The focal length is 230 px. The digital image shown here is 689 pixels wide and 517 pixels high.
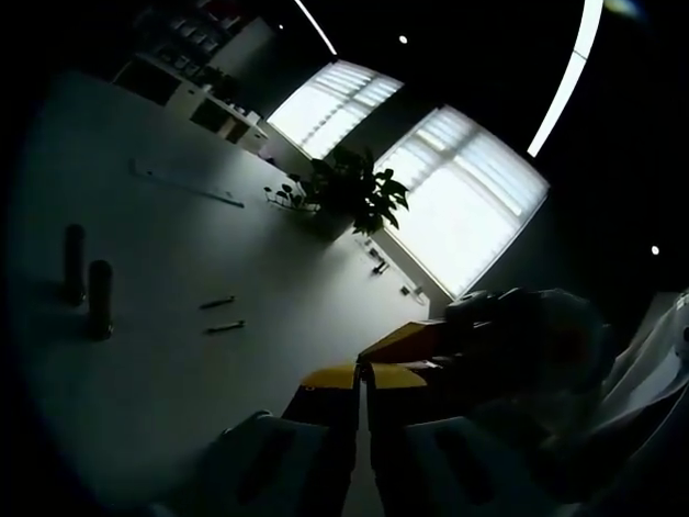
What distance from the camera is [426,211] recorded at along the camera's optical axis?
2425 millimetres

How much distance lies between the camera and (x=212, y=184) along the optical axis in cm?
45.8

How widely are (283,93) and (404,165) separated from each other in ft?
9.72

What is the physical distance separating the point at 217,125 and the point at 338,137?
2007mm

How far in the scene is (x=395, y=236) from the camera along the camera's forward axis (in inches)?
99.67

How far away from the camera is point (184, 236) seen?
0.898 feet

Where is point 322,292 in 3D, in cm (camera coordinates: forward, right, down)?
(48.7, -4.8, 7.2)

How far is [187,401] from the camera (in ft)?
0.42

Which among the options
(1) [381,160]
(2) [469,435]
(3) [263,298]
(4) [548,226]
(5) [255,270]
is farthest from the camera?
(1) [381,160]

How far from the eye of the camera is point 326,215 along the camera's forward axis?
0.84 meters

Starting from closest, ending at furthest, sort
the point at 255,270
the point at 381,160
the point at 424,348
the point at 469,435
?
the point at 469,435, the point at 424,348, the point at 255,270, the point at 381,160

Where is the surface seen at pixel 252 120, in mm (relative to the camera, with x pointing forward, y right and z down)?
(3153, -1552, -2287)

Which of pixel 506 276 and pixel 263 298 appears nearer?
pixel 263 298

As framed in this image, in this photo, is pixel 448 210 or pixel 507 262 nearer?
pixel 507 262

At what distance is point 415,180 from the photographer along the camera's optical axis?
2.49m

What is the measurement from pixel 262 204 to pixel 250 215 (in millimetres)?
135

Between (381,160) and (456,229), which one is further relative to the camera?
(381,160)

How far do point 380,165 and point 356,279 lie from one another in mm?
2302

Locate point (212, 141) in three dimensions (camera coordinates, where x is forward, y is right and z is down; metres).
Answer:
(0.703, -0.512, -0.448)

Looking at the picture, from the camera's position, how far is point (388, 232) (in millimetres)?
2563

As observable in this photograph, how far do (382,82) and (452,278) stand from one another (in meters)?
3.03

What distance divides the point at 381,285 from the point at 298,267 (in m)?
0.51

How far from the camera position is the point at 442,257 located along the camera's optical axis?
2333 millimetres
